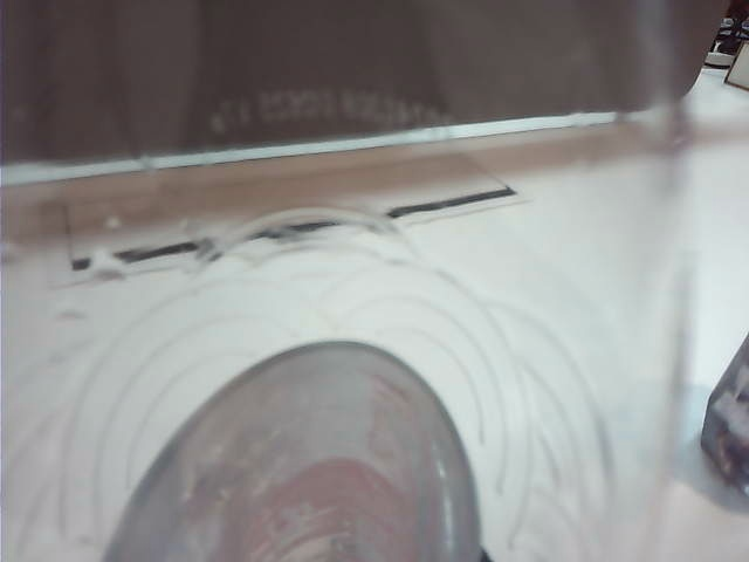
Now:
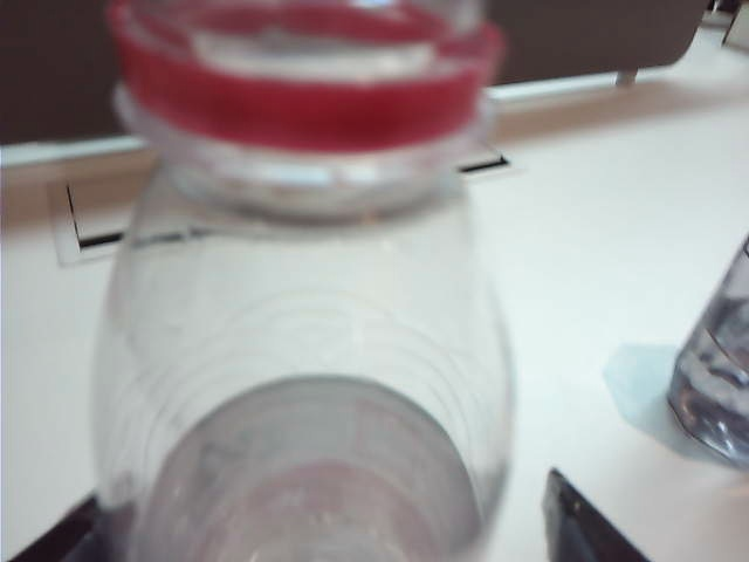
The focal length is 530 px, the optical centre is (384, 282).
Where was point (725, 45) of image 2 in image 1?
[726, 84]
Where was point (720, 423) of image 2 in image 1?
out of view
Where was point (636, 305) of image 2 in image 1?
[659, 341]
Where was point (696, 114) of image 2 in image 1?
[704, 149]
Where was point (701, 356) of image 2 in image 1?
[738, 397]
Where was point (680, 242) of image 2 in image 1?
[699, 277]
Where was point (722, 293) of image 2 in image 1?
out of view
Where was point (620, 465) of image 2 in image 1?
[656, 517]
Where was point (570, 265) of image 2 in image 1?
[587, 298]
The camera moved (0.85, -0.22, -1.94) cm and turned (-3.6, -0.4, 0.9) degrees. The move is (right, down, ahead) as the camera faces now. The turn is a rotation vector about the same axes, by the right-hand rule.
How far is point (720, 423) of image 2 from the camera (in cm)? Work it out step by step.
Match in image 1: out of view, so can't triangulate
Estimated depth ≈ 26.5 cm
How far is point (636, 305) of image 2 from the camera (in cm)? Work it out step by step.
Match in image 1: (659, 341)
Lens distortion: small
Corrected for the turn = (659, 341) rotated by (3.6, 0.4, -0.9) degrees = (663, 303)
Shift in x = 663 − 636 = 27 px
Pixels from centre = 663 − 384 = 279 px
Depth = (focal length × move right − pixels from centre × move ahead) ÷ shift = (530 × 0.85 − 279 × (-1.94)) ÷ 27 = (450.5 − (-541.26)) ÷ 27 = 991.76 ÷ 27 = 36.7 cm
